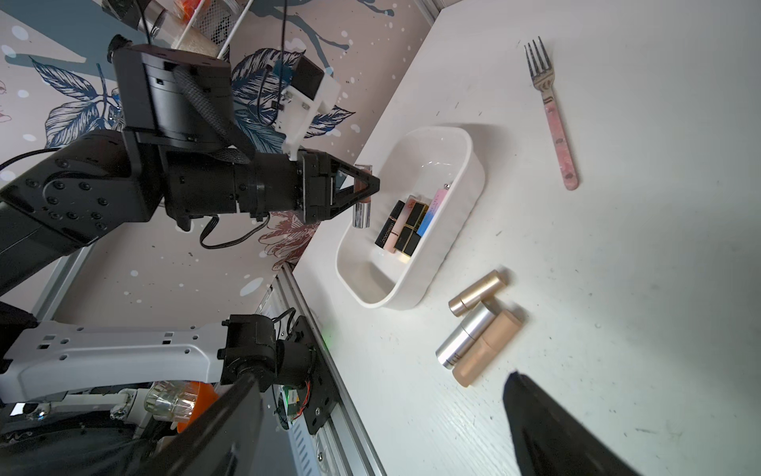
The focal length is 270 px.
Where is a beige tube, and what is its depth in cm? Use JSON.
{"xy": [505, 326], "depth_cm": 25.4}
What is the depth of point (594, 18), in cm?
33.5
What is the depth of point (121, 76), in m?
0.181
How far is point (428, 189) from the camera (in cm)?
42.3
